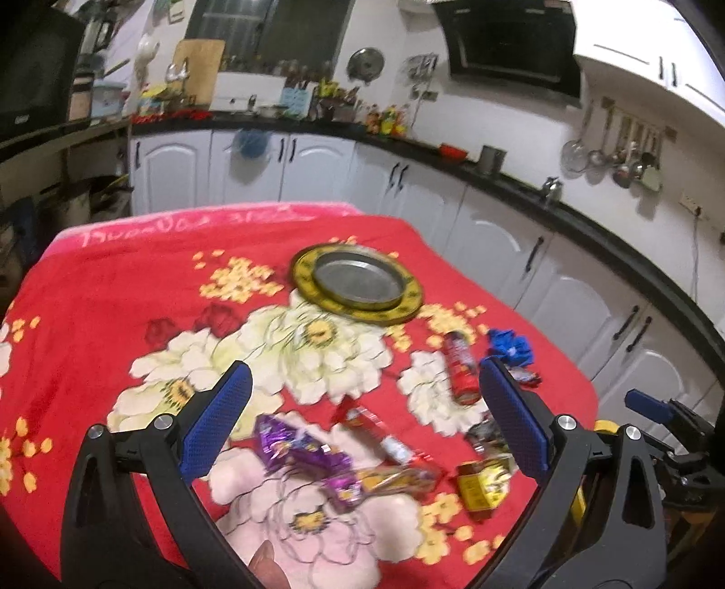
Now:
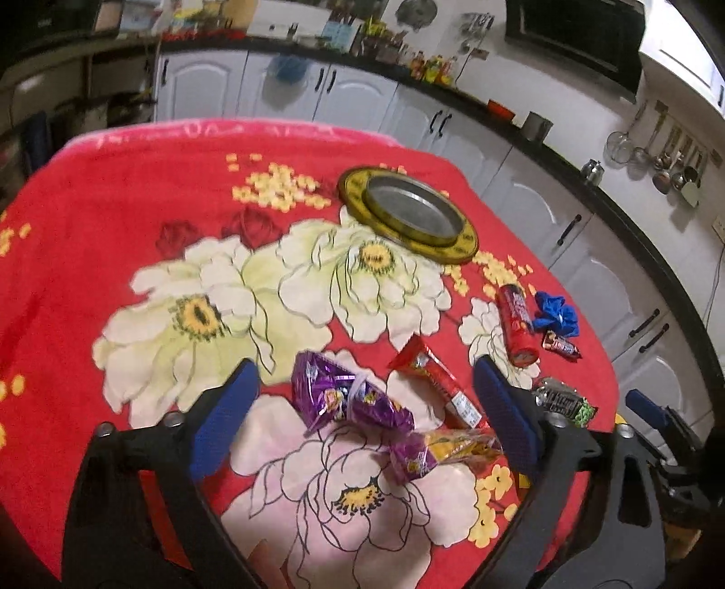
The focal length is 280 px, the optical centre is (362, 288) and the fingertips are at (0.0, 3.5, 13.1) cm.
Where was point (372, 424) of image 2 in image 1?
[314, 465]
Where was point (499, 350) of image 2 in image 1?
[442, 393]
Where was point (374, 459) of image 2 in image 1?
[321, 491]
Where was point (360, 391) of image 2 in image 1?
[301, 440]
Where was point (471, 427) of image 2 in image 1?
[403, 463]
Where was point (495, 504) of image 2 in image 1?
[442, 526]
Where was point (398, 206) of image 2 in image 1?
[344, 279]
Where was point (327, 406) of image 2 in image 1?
[277, 453]
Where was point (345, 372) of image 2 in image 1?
[291, 428]
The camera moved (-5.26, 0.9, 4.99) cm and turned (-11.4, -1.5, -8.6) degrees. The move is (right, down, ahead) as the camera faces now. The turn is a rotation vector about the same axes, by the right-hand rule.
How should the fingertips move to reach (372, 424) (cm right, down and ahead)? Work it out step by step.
Same point in image 1: (314, 465)
Lens distortion: too large to triangulate
Depth by eye ~ 13.9 cm
Right of the camera ~ 0.5 cm
Down from the camera ~ 7.4 cm
Offset = (right, down, depth) - fingertips = (0.5, 7.4, 13.9) - (0.0, 3.5, 13.1) = (0.5, 3.9, 0.8) cm
If I closed now, would that point be between the fingertips? no
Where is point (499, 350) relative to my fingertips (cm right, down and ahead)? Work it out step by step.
Same point in image 1: (442, 393)
Lens distortion: too large to triangulate
Depth by eye ~ 24.1 cm
Right of the camera ~ 13.1 cm
Down from the camera ~ 5.9 cm
Offset = (right, down, depth) - fingertips = (13.1, 5.9, 24.1) - (0.0, 3.5, 13.1) = (13.1, 2.4, 11.0) cm
If I closed now, would that point be between the fingertips? no
